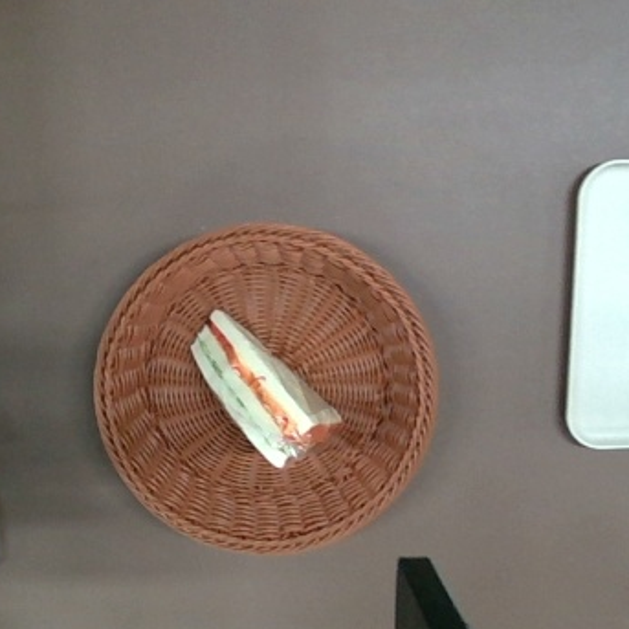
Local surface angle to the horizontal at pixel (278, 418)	40°
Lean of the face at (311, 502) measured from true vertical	48°
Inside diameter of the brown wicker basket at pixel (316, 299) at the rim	27.8 cm
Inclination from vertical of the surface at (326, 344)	87°
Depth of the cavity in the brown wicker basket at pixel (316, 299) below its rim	4.6 cm
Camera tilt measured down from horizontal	80°
